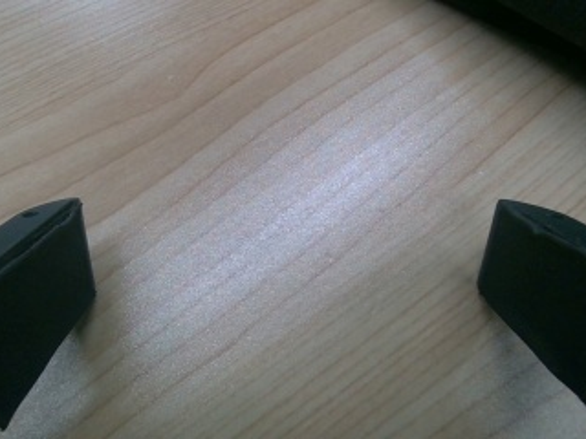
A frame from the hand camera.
The point at column 574, row 101 sits 131 mm from the camera.
The point at column 68, row 396 sits 84 mm from the camera.
The point at column 215, row 213 sits 105 mm from the camera.
The point at column 434, row 260 sits 105 mm from the camera.
The point at column 365, row 379 sits 93 mm from the camera.
The point at column 374, row 152 sits 117 mm from the camera.
The distance from the camera to the point at column 570, row 350 is 72 mm.
The distance from the point at column 434, row 260 to the point at column 374, row 152 is 34 mm.
